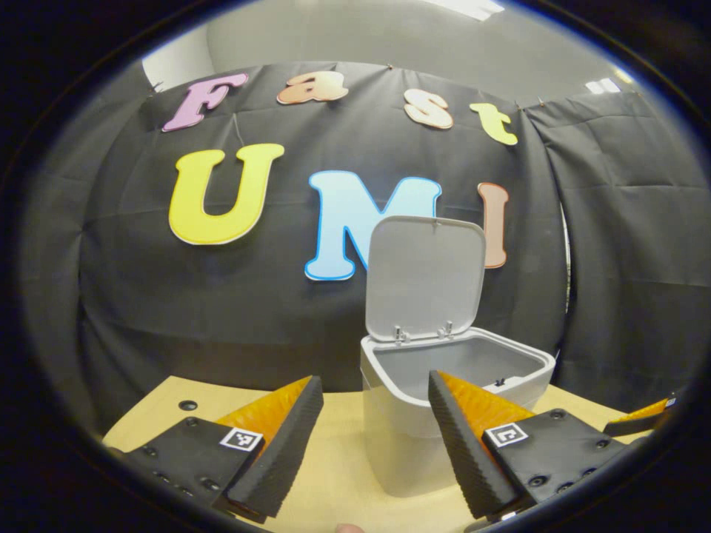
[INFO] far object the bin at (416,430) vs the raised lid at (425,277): the raised lid
